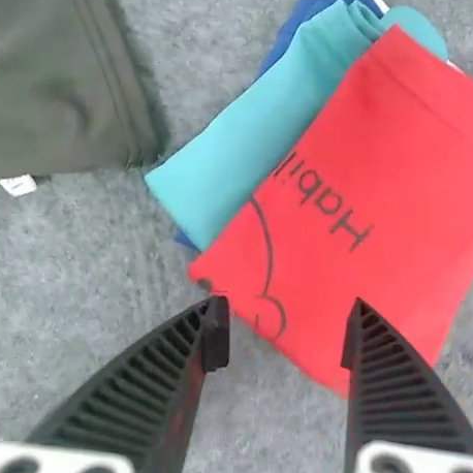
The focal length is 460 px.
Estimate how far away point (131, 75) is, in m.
0.272
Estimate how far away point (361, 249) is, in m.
0.243
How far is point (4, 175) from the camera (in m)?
0.263
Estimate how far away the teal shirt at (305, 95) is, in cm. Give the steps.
Physical size ≈ 17.2 cm
Edge pixels: (164, 207), (413, 10)
Apparent size = √((413 - 164)² + (207 - 10)²) = 318 px
Distance = focal length × physical size / apparent size = 460 × 17.2 / 318 = 24.9 cm
